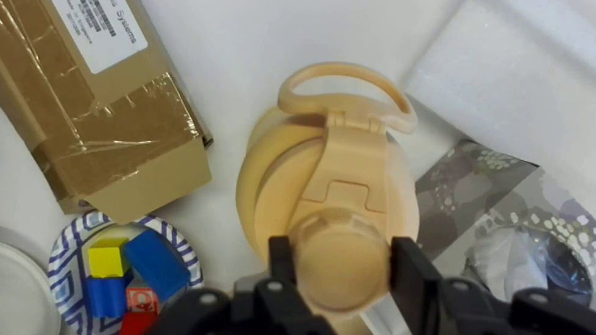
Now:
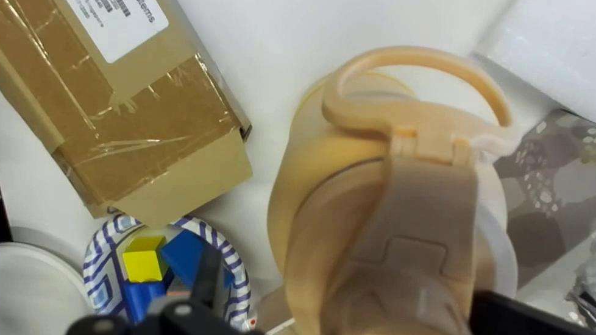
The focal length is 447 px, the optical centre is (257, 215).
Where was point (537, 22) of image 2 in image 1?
[443, 67]
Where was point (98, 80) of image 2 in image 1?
[82, 87]
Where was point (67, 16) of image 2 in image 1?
[61, 32]
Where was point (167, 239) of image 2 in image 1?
[131, 237]
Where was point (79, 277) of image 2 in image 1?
[43, 273]
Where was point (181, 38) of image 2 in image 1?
[157, 57]
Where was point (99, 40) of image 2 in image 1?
[86, 54]
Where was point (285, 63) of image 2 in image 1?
[244, 88]
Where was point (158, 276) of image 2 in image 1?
[119, 272]
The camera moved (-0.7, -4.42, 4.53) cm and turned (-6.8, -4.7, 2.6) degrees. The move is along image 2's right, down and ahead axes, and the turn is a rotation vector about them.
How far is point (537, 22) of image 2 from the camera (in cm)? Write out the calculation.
In image 1: (443, 67)
Lens distortion: small
Without the rotation = (443, 67) rotated by (6.8, 4.7, -2.6) degrees = (490, -12)
Parallax in x = 490 - 537 = -47 px
Pixels from centre = 490 - 257 = 233 px
Depth = (focal length * move right - pixels from centre * move ahead) / parallax = (447 * (-0.7) - 233 * 4.53) / (-47) = (-312.9 - 1055.49) / (-47) = -1368.39 / (-47) = 29.1 cm
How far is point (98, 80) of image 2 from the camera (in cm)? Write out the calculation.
In image 1: (82, 87)
Lens distortion: small
Without the rotation = (82, 87) rotated by (6.8, 4.7, -2.6) degrees = (110, 40)
Parallax in y = 40 - 80 = -40 px
Pixels from centre = 40 - 215 = -175 px
Depth = (focal length * move down - pixels from centre * move ahead) / parallax = (447 * (-4.42) - (-175) * 4.53) / (-40) = (-1975.74 - (-792.75)) / (-40) = -1182.99 / (-40) = 29.6 cm
